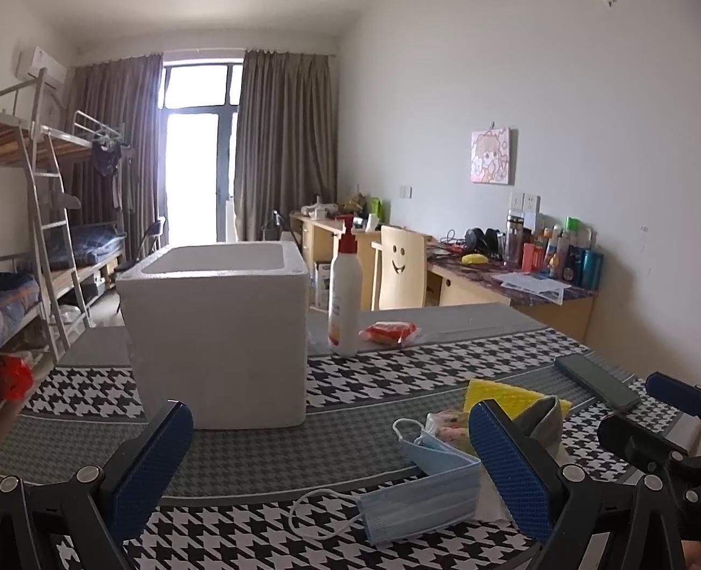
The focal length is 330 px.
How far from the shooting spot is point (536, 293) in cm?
89.1

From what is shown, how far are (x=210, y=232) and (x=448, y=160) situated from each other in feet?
9.349

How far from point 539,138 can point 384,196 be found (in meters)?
1.606

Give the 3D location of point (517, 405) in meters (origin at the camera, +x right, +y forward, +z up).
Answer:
(0.162, 0.276, -0.113)

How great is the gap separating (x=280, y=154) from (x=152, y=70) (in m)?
1.917

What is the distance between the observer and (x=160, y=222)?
256.7 centimetres

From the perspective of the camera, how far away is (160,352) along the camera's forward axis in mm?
254

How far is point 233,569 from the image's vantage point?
0.150 m

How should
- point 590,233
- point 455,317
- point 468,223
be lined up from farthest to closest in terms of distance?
point 468,223 → point 590,233 → point 455,317

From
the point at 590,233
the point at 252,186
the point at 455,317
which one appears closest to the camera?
the point at 455,317

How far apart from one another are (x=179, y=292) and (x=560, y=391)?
1.570 feet

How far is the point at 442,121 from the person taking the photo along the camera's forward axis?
1.900 metres

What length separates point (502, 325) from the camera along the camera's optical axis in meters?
0.630

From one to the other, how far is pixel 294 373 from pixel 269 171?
11.951ft

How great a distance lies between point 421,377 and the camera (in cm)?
42.3

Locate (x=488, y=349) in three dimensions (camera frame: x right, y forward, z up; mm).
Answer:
(233, 519, -104)

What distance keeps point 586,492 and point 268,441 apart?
0.951 ft

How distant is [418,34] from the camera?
1949 mm

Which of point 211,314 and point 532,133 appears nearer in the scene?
point 211,314

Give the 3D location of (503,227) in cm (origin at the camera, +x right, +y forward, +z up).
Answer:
(77.5, 154.0, 29.4)

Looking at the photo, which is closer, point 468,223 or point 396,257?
point 396,257

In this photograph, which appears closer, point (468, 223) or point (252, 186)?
point (468, 223)

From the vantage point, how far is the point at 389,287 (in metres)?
1.487
